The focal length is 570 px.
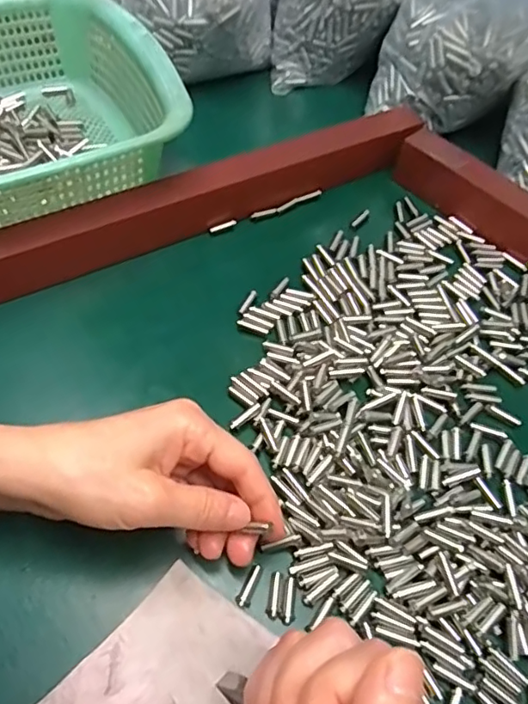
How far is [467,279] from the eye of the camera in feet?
1.339

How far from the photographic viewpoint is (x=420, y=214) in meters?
0.445

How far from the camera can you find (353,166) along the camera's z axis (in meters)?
0.455

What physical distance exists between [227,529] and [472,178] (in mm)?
317

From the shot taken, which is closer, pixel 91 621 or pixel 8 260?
pixel 91 621

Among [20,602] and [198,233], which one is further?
[198,233]

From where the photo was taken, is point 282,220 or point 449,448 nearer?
point 449,448

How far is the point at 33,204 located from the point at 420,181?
0.289 meters

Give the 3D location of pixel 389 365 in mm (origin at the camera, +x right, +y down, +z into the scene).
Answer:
(77, 9, 357)

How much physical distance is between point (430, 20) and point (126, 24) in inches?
9.14

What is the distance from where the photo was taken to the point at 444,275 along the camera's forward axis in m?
0.410

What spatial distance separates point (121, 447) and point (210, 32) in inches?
15.09

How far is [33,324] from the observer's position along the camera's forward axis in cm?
36.4

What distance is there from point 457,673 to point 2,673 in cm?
20.5

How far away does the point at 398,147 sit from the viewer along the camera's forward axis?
17.84 inches

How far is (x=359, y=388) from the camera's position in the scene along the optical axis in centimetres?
35.3

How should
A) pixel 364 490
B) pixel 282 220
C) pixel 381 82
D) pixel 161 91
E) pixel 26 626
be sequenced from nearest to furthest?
pixel 26 626, pixel 364 490, pixel 161 91, pixel 282 220, pixel 381 82

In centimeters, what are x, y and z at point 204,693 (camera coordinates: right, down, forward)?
(-2.7, 15.2, 25.1)

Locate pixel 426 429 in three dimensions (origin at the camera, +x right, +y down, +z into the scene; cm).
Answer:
(9.4, 4.5, 33.7)

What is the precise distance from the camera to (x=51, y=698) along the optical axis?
0.790ft

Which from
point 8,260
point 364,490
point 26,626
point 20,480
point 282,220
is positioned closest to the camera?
point 20,480

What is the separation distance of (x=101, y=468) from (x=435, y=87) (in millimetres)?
401

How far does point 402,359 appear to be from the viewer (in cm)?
35.9
